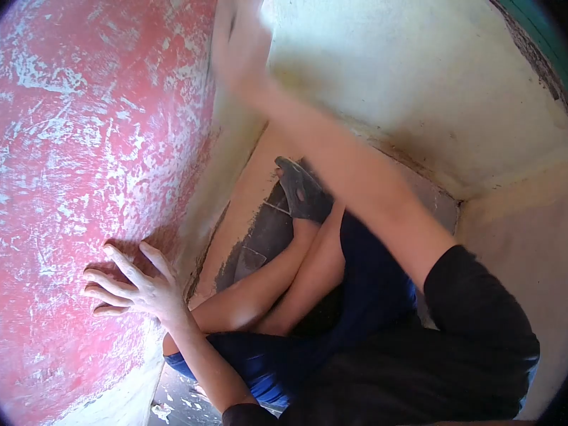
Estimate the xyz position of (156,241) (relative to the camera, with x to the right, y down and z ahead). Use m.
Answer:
(-0.206, 0.047, 0.309)

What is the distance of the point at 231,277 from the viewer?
1.852 ft

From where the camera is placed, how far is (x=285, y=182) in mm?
506

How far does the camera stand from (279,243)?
0.574 m

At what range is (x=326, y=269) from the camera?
430 millimetres

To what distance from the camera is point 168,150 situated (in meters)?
0.256

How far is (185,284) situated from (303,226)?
1.058ft

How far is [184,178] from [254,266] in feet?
1.061

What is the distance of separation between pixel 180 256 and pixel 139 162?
0.259 m

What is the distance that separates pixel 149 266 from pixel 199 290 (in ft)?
0.896

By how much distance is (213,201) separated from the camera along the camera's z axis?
0.480m

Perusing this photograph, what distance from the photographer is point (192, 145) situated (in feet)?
1.009

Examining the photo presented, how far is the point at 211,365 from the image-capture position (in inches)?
11.74

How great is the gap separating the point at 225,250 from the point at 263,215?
5.60 inches

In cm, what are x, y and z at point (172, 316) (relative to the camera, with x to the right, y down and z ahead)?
(-17.7, 16.8, 29.0)

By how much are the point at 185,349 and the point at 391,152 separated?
692 millimetres

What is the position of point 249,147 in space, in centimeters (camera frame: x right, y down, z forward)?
(-8.9, -17.3, 55.8)

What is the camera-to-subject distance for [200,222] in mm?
455
